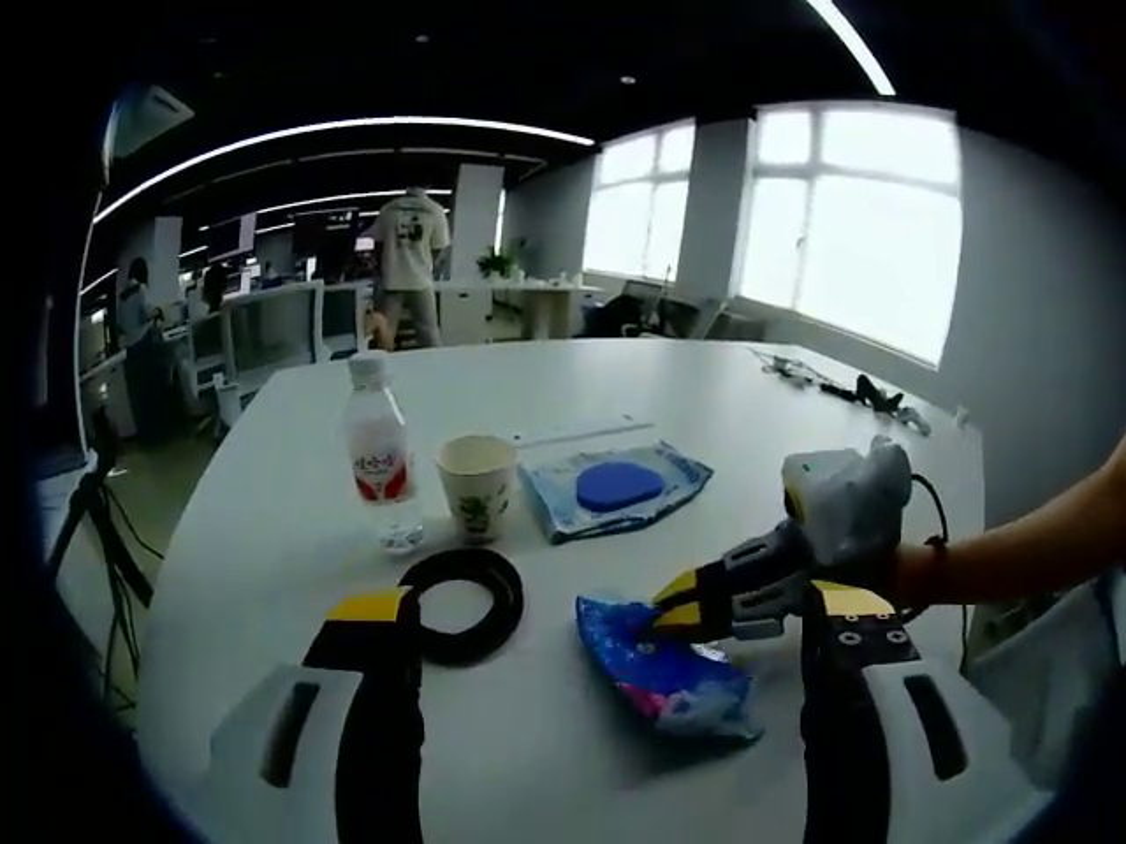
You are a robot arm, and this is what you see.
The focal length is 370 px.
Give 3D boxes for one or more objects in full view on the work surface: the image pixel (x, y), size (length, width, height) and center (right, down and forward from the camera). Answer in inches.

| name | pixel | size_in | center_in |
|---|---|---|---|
| blue plastic packet | [685, 690] | [5.8, 2.5, 1.9] | [2.4, 6.2, 7.5] |

